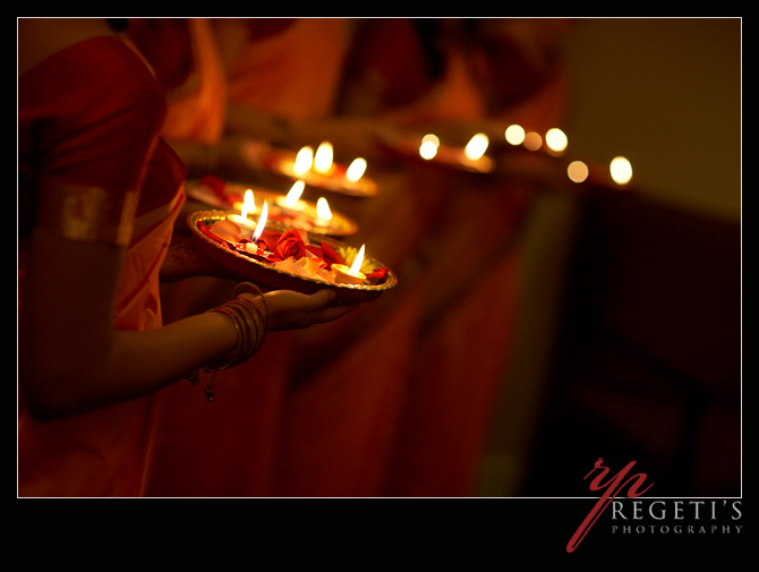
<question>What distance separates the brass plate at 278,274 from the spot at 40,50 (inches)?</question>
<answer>Close to 15.1 in.</answer>
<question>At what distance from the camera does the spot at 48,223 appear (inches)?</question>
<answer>It's 37.6 in away.</answer>
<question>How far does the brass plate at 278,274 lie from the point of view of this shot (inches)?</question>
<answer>39.1 in.</answer>
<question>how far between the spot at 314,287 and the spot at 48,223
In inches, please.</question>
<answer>It's about 12.7 in.</answer>
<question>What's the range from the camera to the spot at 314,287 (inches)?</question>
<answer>It's roughly 40.1 in from the lens.</answer>
